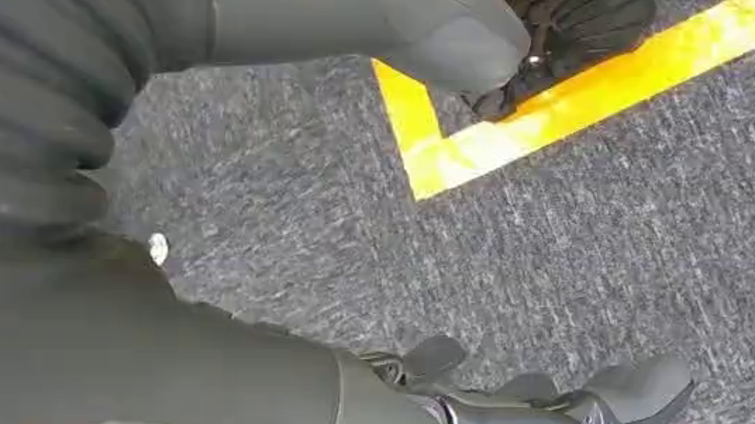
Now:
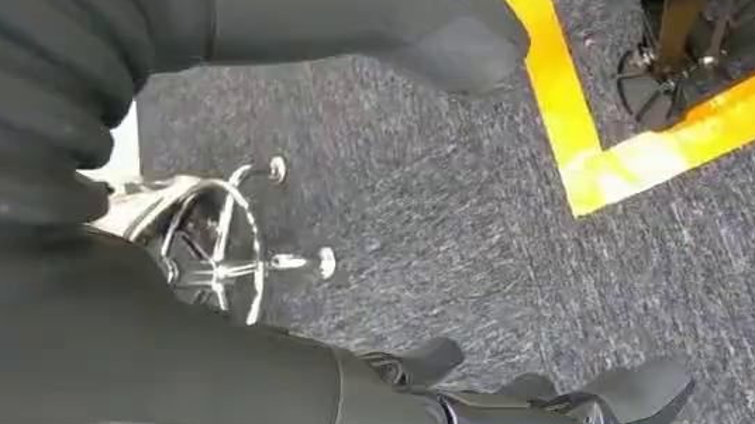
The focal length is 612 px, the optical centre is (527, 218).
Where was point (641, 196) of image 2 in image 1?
[477, 181]
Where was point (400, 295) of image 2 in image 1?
[241, 280]
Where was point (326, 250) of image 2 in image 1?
[157, 236]
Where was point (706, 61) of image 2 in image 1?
[532, 60]
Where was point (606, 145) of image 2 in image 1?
[446, 134]
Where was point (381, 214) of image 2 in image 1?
[219, 199]
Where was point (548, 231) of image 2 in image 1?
[391, 214]
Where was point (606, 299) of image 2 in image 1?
[446, 277]
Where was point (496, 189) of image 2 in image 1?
[340, 174]
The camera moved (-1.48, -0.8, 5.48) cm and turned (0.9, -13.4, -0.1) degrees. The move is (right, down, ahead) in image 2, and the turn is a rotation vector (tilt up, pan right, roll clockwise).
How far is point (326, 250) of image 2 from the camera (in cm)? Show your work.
Match in image 1: (157, 236)
Lens distortion: small
Without the rotation = (157, 236) rotated by (-0.9, 13.4, 0.1) degrees = (331, 243)
Shift in y = 243 - 250 = -7 px, too small to triangulate
Estimated depth ≈ 99.2 cm
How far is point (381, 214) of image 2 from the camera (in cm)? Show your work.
Match in image 1: (219, 199)
Lens distortion: small
Without the rotation = (219, 199) rotated by (-0.9, 13.4, 0.1) degrees = (382, 209)
Shift in y = 209 - 214 = -5 px, too small to triangulate
Estimated depth ≈ 93.2 cm
